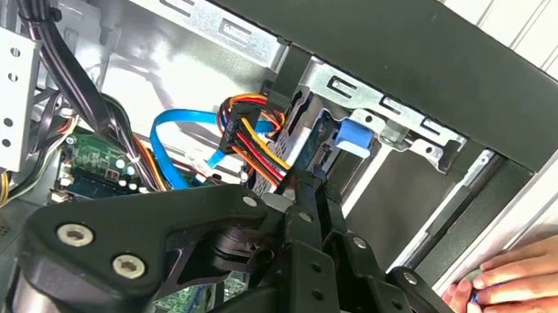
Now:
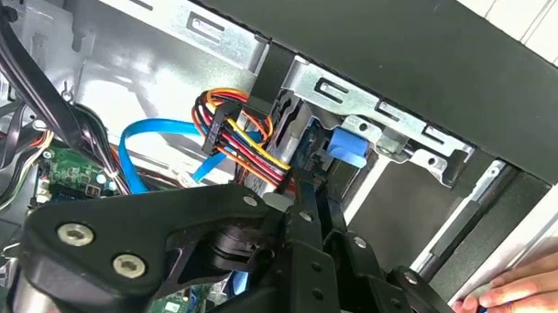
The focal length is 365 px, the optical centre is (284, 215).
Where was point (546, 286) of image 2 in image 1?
[534, 270]
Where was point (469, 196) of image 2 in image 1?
[461, 181]
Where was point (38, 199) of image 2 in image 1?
[62, 182]
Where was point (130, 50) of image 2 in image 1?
[149, 42]
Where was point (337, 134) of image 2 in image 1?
[345, 126]
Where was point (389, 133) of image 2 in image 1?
[392, 124]
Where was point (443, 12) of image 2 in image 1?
[440, 20]
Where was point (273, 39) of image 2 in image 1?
[293, 42]
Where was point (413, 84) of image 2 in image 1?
[413, 82]
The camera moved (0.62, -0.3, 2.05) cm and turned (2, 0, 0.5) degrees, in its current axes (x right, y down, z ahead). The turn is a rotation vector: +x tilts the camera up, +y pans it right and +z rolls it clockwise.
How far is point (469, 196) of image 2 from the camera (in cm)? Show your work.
In image 1: (461, 181)
Lens distortion: small
Without the rotation = (461, 181) rotated by (-2, 0, -0.5) degrees = (460, 192)
Parallax in x = 460 - 469 = -9 px, too small to triangulate
Depth ~ 15.8 cm
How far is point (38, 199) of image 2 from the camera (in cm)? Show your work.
In image 1: (62, 182)
Lens distortion: small
Without the rotation = (62, 182) rotated by (-2, 0, -0.5) degrees = (62, 197)
Parallax in x = 62 - 38 = 24 px
Pixels from centre = 62 - 284 = -222 px
Depth = (focal length * move right - pixels from centre * move ahead) / parallax = (365 * 0.62 - (-222) * 2.05) / 24 = (226.3 - (-455.1)) / 24 = 681.4 / 24 = 28.4 cm
